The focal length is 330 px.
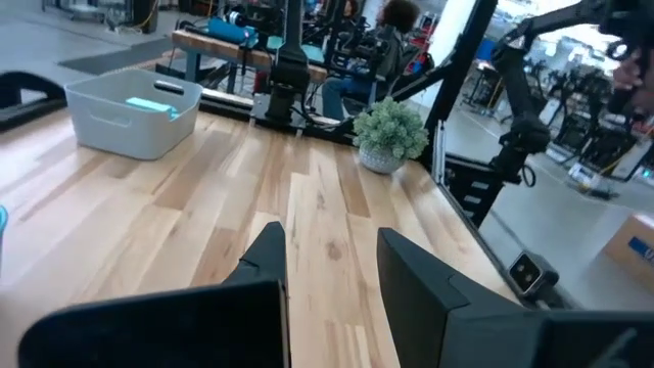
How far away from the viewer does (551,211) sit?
3.394m

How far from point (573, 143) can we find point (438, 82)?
15.414 feet

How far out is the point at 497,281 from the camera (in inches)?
18.31

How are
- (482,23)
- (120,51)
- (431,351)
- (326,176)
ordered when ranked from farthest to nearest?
(120,51)
(482,23)
(326,176)
(431,351)

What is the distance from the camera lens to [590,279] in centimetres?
240.3

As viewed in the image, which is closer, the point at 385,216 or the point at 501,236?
the point at 385,216

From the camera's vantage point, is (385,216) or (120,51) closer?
(385,216)

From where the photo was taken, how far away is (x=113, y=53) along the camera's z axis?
11.185 ft

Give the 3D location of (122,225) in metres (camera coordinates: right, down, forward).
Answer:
(-0.233, 0.043, 0.369)

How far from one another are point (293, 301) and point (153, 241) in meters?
0.167

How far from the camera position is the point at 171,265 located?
13.33 inches

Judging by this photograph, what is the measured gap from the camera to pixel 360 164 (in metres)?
0.718

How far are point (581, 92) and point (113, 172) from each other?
5.187 m

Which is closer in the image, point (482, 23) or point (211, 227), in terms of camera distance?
point (211, 227)

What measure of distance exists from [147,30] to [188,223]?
4788 millimetres

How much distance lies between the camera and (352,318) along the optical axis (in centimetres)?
34.2

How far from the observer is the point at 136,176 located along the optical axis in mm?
459

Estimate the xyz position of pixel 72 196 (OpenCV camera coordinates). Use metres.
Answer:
(-0.304, 0.012, 0.387)

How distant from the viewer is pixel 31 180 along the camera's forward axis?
393 millimetres

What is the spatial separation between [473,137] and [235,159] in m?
3.696

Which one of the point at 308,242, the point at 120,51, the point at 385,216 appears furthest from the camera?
the point at 120,51

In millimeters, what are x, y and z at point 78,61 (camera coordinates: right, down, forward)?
(-2245, -1119, 2927)

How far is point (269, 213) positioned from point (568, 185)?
16.252 ft
